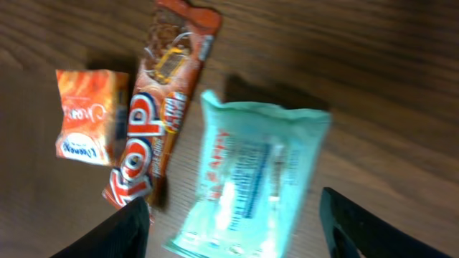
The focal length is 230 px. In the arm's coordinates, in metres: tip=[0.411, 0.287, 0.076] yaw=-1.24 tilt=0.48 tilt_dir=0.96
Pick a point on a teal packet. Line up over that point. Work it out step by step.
Teal packet: at (250, 190)
Where the gripper would land: (249, 183)
Offset right in the picture ≈ 0.001 m
Offset up in the picture ≈ -0.004 m
Picture right, in the arm's axes = (cos(yaw), sin(yaw)) = (cos(-1.24), sin(-1.24)) = (0.325, -0.946)
Picture up, in the arm's axes = (-sin(yaw), cos(yaw)) = (0.946, 0.325)
Move = offset right * picture right + offset up * picture up = 0.001 * (0.325, -0.946) + (-0.004) * (0.946, 0.325) = (-0.003, -0.002) m
Target = tip + move = (0.411, 0.287) + (-0.003, -0.002) = (0.408, 0.285) m
Distance to move = sqrt((-0.003)^2 + (-0.002)^2) = 0.004 m
Lined up already (within 0.02 m)? 0.004 < 0.02, so yes
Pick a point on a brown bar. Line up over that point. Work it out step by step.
Brown bar: at (162, 107)
Where the gripper would land: (249, 183)
Offset right in the picture ≈ -0.068 m
Offset up in the picture ≈ 0.046 m
Picture right, in the arm's axes = (cos(yaw), sin(yaw)) = (cos(-1.24), sin(-1.24)) = (0.325, -0.946)
Picture up, in the arm's axes = (-sin(yaw), cos(yaw)) = (0.946, 0.325)
Move = offset right * picture right + offset up * picture up = -0.068 * (0.325, -0.946) + 0.046 * (0.946, 0.325) = (0.021, 0.079) m
Target = tip + move = (0.411, 0.287) + (0.021, 0.079) = (0.432, 0.366) m
Distance to move = sqrt(0.021^2 + 0.079^2) = 0.082 m
Lined up already (within 0.02 m)? 0.082 >= 0.02, so no
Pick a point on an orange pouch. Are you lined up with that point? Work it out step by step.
Orange pouch: at (84, 114)
Where the gripper would land: (249, 183)
Offset right in the picture ≈ -0.126 m
Offset up in the picture ≈ 0.040 m
Picture right, in the arm's axes = (cos(yaw), sin(yaw)) = (cos(-1.24), sin(-1.24)) = (0.325, -0.946)
Picture up, in the arm's axes = (-sin(yaw), cos(yaw)) = (0.946, 0.325)
Move = offset right * picture right + offset up * picture up = -0.126 * (0.325, -0.946) + 0.040 * (0.946, 0.325) = (-0.003, 0.132) m
Target = tip + move = (0.411, 0.287) + (-0.003, 0.132) = (0.408, 0.419) m
Distance to move = sqrt((-0.003)^2 + 0.132^2) = 0.132 m
Lined up (within 0.02 m)? 0.132 >= 0.02, so no
